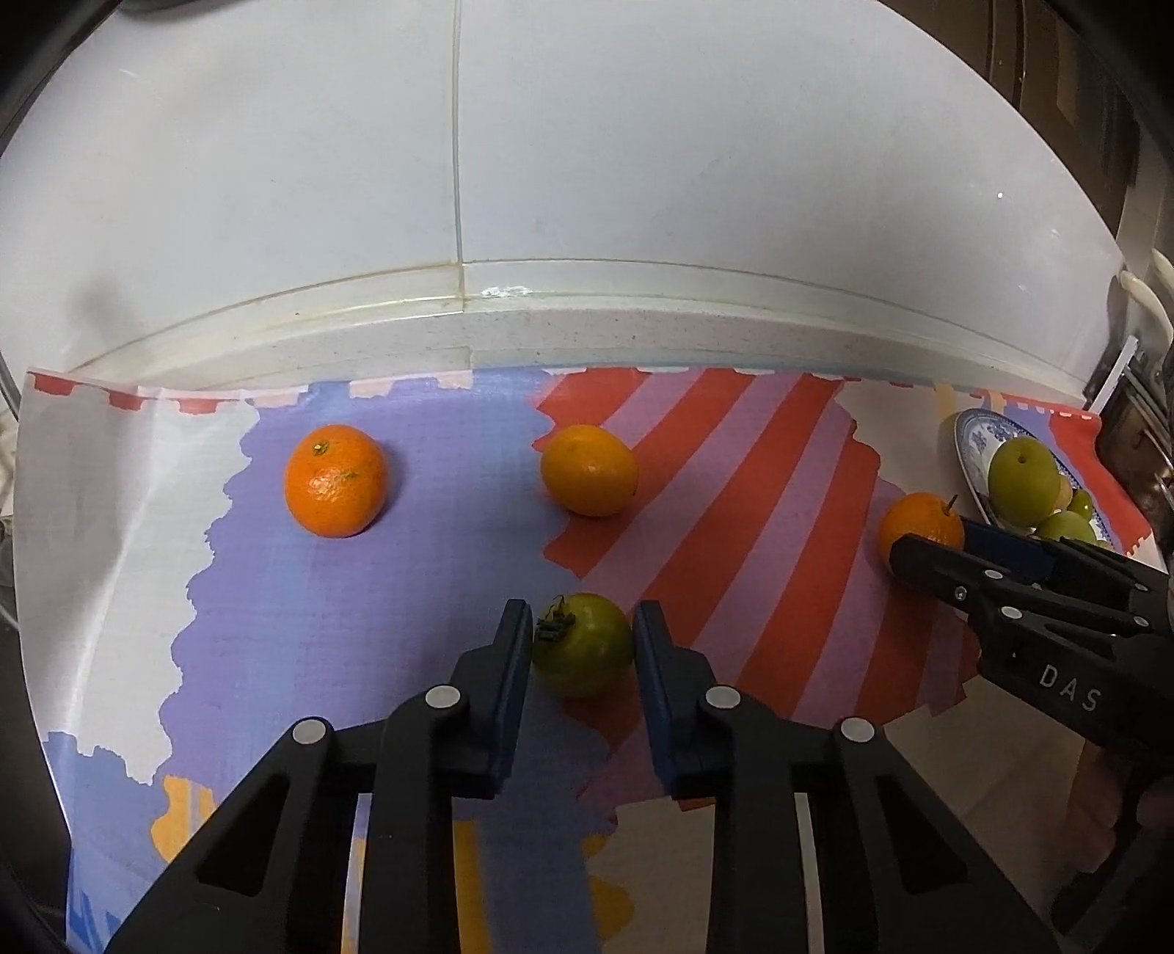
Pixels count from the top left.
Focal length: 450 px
Picture this frame reflected across its horizontal center line. On which side of the large orange at pixel (336, 475), left or right, does the green tomato at pixel (585, 650) land?
=> right
If this photo were printed on thin paper and held up to a light, would the green tomato at pixel (585, 650) look to the left or right of the large orange at pixel (336, 475) when seen from the front?
=> right
Scanning this photo from top to bottom, which do you reach first, the green tomato at pixel (585, 650) or the large orange at pixel (336, 475)?
=> the large orange
Scanning the photo bottom row first and moving up, which gets encountered earlier, the green tomato at pixel (585, 650) or the large orange at pixel (336, 475)?
=> the green tomato
